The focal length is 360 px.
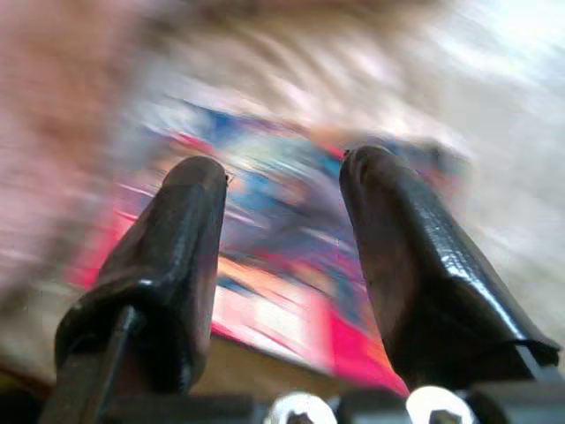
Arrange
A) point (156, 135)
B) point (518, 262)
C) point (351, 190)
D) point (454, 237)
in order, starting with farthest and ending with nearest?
point (156, 135)
point (518, 262)
point (351, 190)
point (454, 237)

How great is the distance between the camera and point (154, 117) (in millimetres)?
282

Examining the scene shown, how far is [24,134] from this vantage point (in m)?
0.259

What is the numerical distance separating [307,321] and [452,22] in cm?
29.2

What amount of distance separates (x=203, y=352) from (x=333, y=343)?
0.482 ft

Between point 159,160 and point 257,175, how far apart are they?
0.076m

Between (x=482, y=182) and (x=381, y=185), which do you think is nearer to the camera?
(x=381, y=185)

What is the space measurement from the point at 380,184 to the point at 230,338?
176 mm

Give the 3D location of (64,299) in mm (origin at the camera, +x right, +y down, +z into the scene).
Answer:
(-153, 65, 249)

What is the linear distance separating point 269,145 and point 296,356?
148 millimetres

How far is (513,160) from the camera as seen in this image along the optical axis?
248 millimetres

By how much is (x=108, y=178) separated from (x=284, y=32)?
7.99 inches

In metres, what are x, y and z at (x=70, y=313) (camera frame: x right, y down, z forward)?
(-0.037, 0.018, 0.062)

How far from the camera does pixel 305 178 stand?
0.810 feet

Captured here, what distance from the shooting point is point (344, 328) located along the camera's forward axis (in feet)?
0.673

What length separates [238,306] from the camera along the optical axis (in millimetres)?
217

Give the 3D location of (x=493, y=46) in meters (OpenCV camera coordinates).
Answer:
(0.184, -0.139, 0.298)

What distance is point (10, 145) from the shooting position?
257 mm

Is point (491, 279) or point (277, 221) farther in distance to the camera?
point (277, 221)

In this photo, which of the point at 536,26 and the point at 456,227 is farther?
the point at 536,26

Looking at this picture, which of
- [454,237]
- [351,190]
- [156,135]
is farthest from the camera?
[156,135]

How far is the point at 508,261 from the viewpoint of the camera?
22.0 centimetres

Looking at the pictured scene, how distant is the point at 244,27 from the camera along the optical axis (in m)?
0.328
